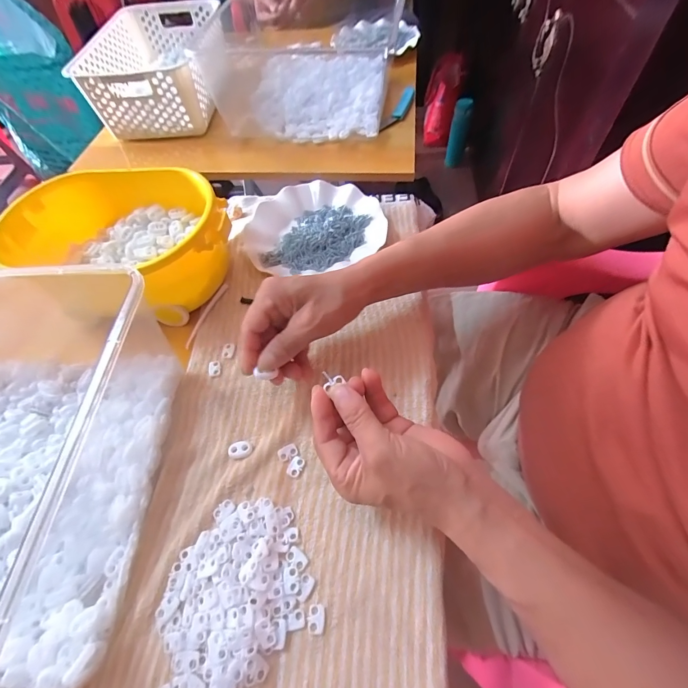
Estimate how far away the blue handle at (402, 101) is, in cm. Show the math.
Endpoints: (413, 86), (396, 120)
Real size ≈ 7.0 cm
Size in the image = sqrt((413 - 396)^2 + (120 - 86)^2) = 38 px
Focal length ≈ 360 px
Distance = focal length * real size / size in the image = 360 * 7.0 / 38 = 66.3 cm
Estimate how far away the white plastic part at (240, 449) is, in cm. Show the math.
Endpoints: (227, 450), (252, 450)
Real size ≈ 2.4 cm
Size in the image = 252 - 227 = 25 px
Distance = focal length * real size / size in the image = 360 * 2.4 / 25 = 34.6 cm
